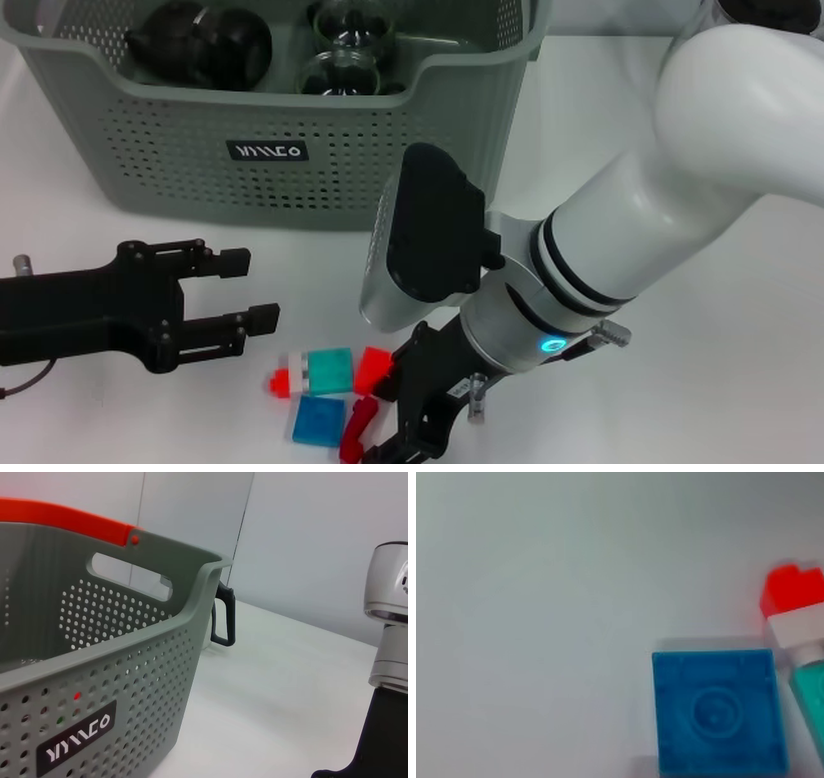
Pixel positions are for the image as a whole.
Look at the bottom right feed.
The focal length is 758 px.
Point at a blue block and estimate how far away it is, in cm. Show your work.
Location: (720, 712)
Edge pixels: (657, 718), (780, 713)
Size in pixels = sqrt((780 - 657)**2 + (718 - 713)**2) = 123 px
Physical size ~ 3.1 cm
Distance from the camera = focal length * physical size / size in pixels = 758 * 3.1 / 123 = 19.1 cm
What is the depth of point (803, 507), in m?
0.235
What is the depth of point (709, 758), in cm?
19.2
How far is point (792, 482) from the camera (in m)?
0.240
